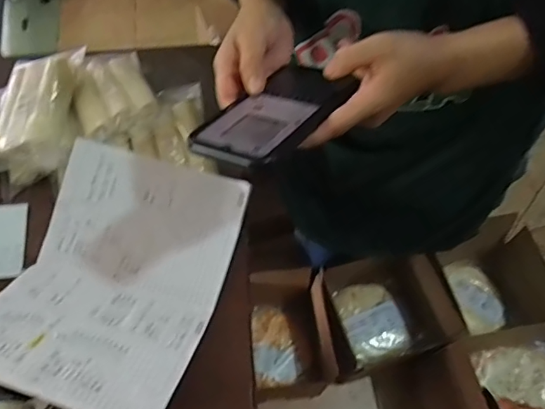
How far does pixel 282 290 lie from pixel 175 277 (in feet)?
1.985

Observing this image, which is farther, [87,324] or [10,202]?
[10,202]

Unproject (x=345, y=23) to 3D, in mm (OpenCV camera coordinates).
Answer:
(71, -181, 515)

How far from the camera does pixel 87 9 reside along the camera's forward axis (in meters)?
1.873

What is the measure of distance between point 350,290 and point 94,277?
803 mm

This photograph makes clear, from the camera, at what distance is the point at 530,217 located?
4.943 feet

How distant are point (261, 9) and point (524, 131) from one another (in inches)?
16.28

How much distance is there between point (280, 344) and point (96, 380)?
0.747m

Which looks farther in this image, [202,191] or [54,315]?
[202,191]

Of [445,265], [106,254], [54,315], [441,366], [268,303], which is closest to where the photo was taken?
[54,315]

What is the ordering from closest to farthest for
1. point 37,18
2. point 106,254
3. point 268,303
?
1. point 106,254
2. point 268,303
3. point 37,18

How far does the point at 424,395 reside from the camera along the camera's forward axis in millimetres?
1122

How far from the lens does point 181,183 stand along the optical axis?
66.3cm

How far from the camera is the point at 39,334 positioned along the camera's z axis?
0.527 m

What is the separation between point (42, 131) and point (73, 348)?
287 millimetres

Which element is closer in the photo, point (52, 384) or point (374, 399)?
point (52, 384)

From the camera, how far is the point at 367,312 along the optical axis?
4.093ft

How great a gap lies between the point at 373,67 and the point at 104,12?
1765 mm

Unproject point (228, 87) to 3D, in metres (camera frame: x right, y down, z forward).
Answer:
(-0.043, -0.108, 0.463)

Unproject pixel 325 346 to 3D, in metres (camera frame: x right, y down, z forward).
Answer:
(0.112, 0.309, 1.088)

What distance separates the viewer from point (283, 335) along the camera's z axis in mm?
1200

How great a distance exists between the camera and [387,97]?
430 mm

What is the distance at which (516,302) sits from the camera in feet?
4.018
